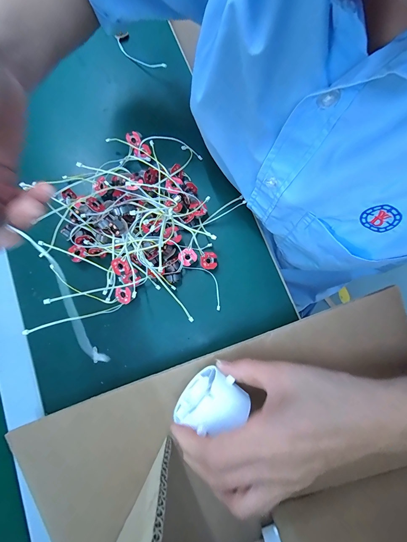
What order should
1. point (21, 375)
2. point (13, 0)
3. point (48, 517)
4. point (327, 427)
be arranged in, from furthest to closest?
point (21, 375) > point (48, 517) > point (13, 0) > point (327, 427)

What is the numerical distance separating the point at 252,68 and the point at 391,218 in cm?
13.4

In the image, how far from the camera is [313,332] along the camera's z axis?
0.750 ft

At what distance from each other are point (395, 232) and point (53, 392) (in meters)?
0.356

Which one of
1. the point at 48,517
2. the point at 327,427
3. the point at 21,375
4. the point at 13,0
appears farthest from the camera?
the point at 21,375

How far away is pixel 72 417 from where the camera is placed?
226mm

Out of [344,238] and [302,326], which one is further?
[302,326]

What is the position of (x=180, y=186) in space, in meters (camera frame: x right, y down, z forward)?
(-0.028, -0.101, 0.308)

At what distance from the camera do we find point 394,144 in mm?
143

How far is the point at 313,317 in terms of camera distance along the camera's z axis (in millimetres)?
231

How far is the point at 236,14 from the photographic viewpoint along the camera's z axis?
0.494 ft

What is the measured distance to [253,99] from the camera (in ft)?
0.590

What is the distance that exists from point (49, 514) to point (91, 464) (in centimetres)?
5.3

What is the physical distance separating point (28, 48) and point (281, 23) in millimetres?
167

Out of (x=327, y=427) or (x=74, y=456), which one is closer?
(x=327, y=427)

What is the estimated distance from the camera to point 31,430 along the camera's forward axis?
0.220 metres

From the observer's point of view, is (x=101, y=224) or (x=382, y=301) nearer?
(x=382, y=301)

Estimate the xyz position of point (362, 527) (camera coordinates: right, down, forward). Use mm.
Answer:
(116, 187, 190)

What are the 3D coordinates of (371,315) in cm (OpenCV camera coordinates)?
(14.9, 4.0, 23.1)

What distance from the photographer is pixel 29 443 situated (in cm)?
22.0

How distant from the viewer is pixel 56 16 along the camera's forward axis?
0.673 ft

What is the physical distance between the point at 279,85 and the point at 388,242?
13.2cm

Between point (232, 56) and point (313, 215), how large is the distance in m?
0.126
